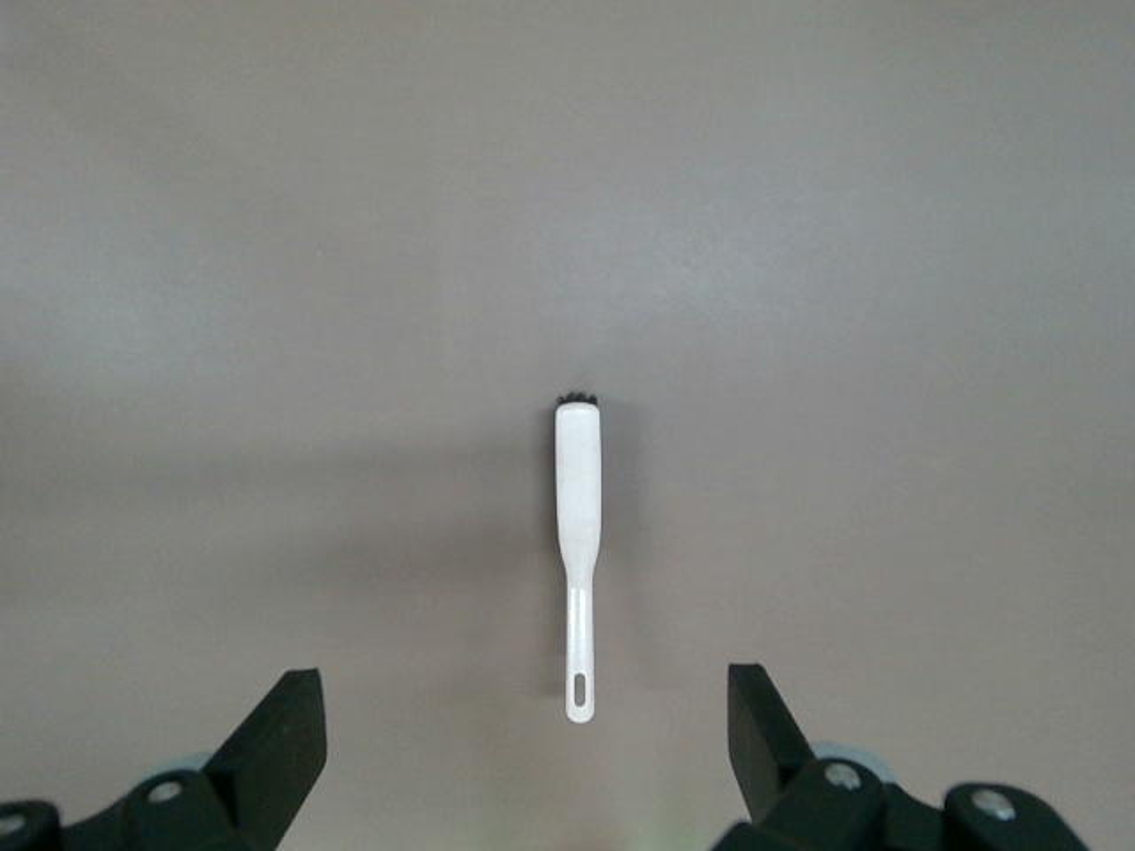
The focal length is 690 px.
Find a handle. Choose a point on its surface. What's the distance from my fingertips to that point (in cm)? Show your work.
Where the fingertips would meet: pixel (526, 678), depth ≈ 16.4 cm
Handle: pixel (580, 624), depth ≈ 60.6 cm
Ahead = object depth − fingertip depth = 60.6 − 16.4 = 44.2 cm
Right of the fingertips ≈ 1.9 cm
Down from the fingertips ≈ 11.4 cm
Straight-line distance = √(ahead² + right² + down²) = √(44.2² + 1.9² + 11.4²) = 45.7 cm
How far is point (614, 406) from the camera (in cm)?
63.6
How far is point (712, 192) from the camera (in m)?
0.608
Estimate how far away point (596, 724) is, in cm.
68.1
